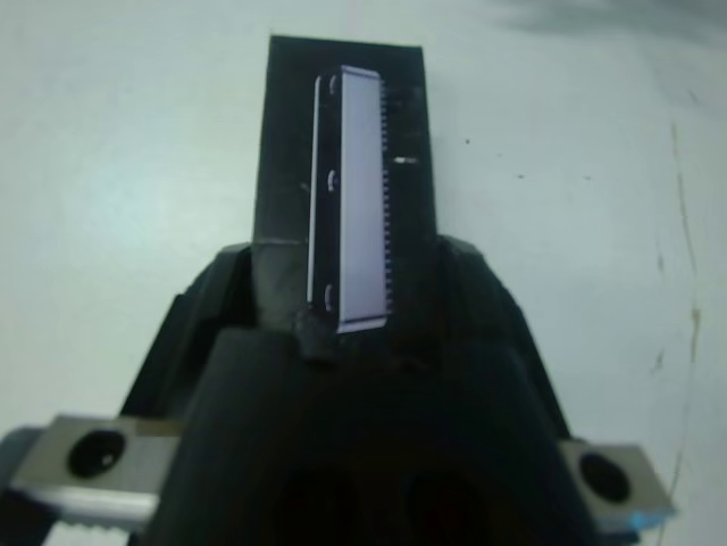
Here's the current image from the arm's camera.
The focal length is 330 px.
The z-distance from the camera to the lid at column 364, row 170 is 10.3 cm.
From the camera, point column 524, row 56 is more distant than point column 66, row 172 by 2.6 cm.
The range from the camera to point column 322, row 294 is 9.3 cm.
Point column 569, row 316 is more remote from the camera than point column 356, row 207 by 6.6 cm.
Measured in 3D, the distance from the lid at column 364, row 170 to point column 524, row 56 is 14.1 cm.
